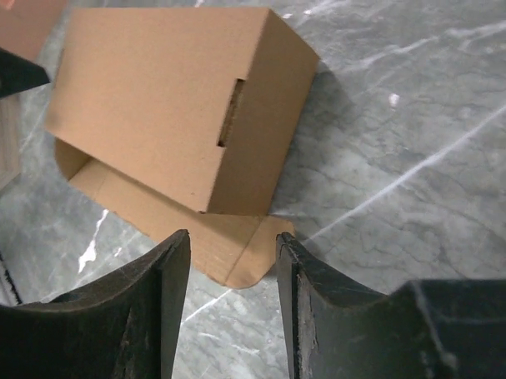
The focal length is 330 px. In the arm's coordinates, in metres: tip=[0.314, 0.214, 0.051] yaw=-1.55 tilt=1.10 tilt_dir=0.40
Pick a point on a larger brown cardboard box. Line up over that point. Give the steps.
Larger brown cardboard box: pixel (177, 103)
Where the gripper would land: (284, 233)
Gap right in the image ≈ -0.028 m
Gap up in the image ≈ 0.064 m
Image right, in the arm's axes = (cos(yaw), sin(yaw)) = (cos(-1.55), sin(-1.55)) = (0.021, -1.000)
Image up, in the arm's axes = (-sin(yaw), cos(yaw)) = (1.000, 0.021)
Move = gap right × image right + gap up × image up = -0.028 × (0.021, -1.000) + 0.064 × (1.000, 0.021) = (0.063, 0.029) m
Target = tip + move = (0.314, 0.214) + (0.063, 0.029) = (0.377, 0.243) m
Length of the move = √(0.063² + 0.029²) = 0.069 m
Lined up to begin with (within 0.02 m)? 0.069 ≥ 0.02, so no
